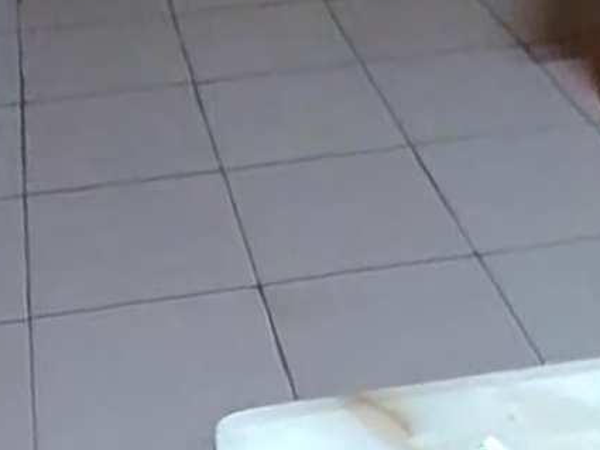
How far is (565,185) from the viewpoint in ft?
5.114

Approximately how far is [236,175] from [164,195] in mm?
114

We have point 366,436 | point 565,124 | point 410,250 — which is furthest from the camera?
point 565,124

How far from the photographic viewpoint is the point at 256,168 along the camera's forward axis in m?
1.670

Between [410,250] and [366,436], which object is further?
[410,250]

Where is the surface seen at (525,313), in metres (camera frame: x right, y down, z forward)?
(0.315, 0.125, 1.522)

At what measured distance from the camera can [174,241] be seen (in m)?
1.722

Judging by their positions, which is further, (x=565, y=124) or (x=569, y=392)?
(x=565, y=124)

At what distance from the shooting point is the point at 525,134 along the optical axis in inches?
66.05

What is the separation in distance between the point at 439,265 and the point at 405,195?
16.4 cm

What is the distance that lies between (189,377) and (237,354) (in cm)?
7.4

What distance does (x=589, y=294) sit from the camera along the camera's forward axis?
4.999 feet

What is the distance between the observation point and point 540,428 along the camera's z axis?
60.9 cm

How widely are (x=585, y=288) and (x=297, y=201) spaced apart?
1.478 ft

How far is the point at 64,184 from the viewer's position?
5.282 ft

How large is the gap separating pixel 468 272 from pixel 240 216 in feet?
1.294

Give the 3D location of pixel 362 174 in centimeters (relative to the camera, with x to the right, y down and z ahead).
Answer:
(9.4, -7.6, 167.5)

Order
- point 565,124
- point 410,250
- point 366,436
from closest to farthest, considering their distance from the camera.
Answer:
1. point 366,436
2. point 410,250
3. point 565,124

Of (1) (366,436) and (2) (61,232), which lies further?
(2) (61,232)

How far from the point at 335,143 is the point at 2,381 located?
0.610 metres

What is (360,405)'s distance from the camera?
620 millimetres

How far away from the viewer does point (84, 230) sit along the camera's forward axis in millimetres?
1662

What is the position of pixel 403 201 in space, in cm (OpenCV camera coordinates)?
(15.2, -3.4, 162.5)
